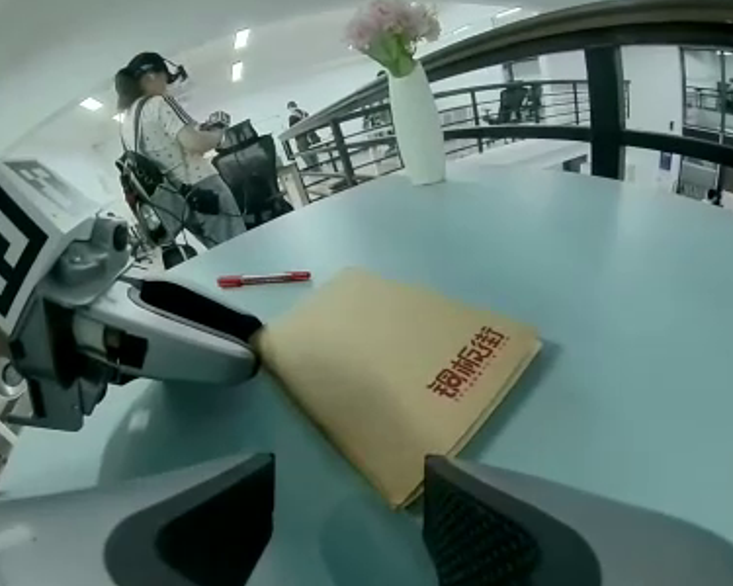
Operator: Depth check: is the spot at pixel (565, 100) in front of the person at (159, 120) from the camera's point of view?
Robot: Nope
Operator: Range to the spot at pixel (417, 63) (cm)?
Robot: 40.1
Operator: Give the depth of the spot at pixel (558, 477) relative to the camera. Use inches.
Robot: 4.1
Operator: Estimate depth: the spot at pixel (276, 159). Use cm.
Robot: 188.0
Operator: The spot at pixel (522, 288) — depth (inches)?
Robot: 8.8
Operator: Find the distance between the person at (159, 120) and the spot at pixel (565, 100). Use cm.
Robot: 582.3
